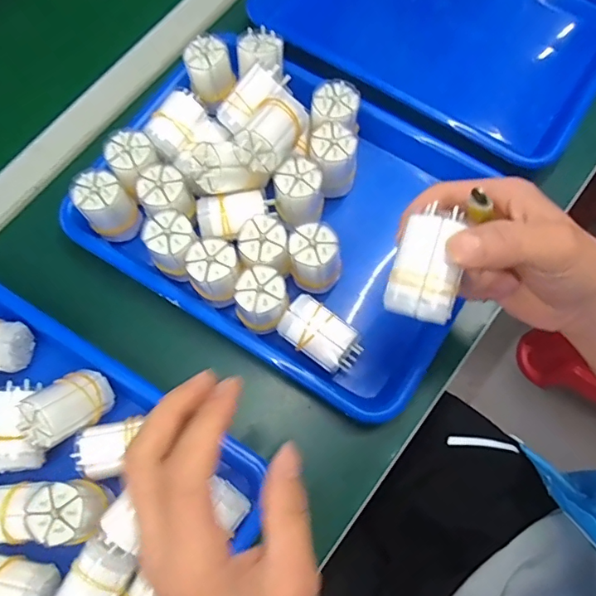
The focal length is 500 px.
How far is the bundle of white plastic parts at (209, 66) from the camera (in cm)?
43.7
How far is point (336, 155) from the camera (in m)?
0.403
